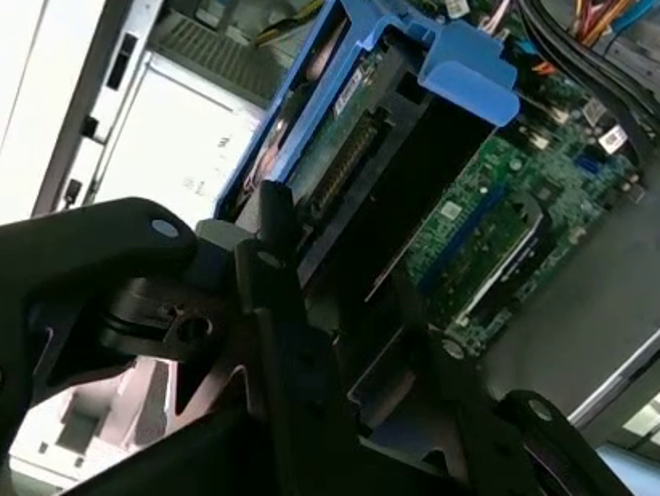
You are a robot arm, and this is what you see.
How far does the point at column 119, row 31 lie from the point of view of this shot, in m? 0.280 metres.
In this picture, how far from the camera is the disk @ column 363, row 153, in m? 0.135 metres.
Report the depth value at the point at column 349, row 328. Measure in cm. 14.4 centimetres.
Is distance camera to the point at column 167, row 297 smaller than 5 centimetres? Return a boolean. False
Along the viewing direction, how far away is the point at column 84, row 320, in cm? 10.0 centimetres.
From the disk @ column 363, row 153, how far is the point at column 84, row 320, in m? 0.066 metres.
